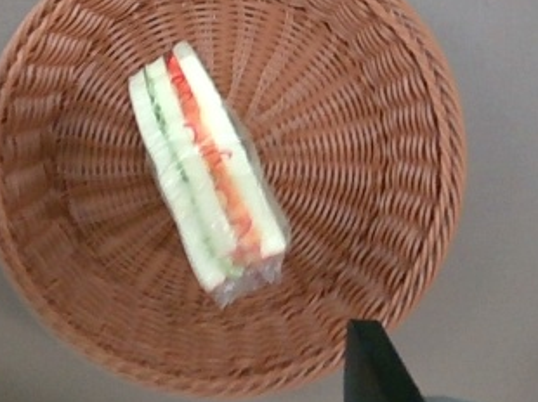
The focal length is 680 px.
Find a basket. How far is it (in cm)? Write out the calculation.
Location: (334, 75)
Opposite edges: (29, 301), (413, 13)
Span in pixels = √((413 − 29)² + (301 − 13)²) = 480 px
True span ≈ 28.8 cm
Depth = focal length × true span ÷ span in pixels = 680 × 28.8 ÷ 480 = 40.8 cm
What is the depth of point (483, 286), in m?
0.471
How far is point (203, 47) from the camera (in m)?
0.431
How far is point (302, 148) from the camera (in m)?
0.439
